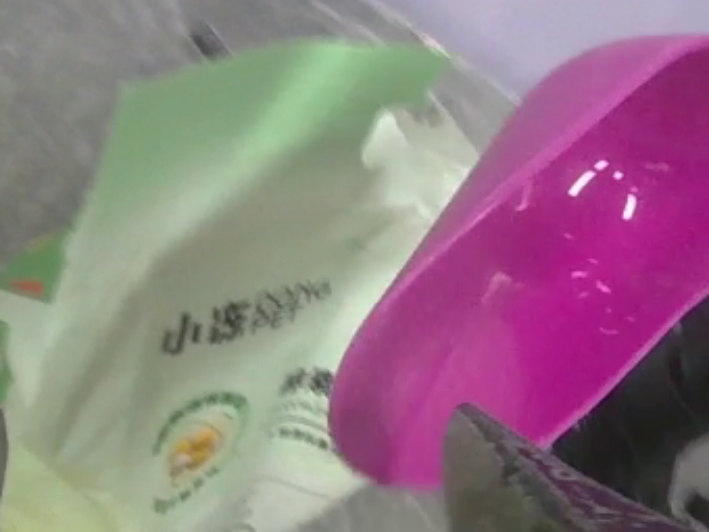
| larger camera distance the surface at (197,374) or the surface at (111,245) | the surface at (197,374) |
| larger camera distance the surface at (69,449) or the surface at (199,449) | the surface at (199,449) |
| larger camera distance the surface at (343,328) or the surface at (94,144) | the surface at (94,144) |
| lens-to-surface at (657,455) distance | 0.597 m |
